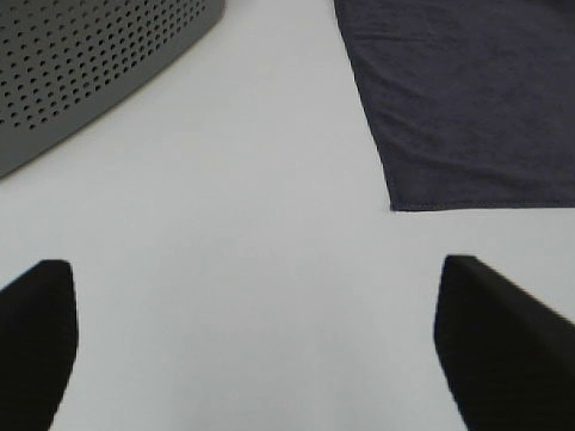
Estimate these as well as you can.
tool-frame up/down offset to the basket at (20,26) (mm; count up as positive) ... +7
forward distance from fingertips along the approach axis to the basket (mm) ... 291
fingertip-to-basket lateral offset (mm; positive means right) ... -150
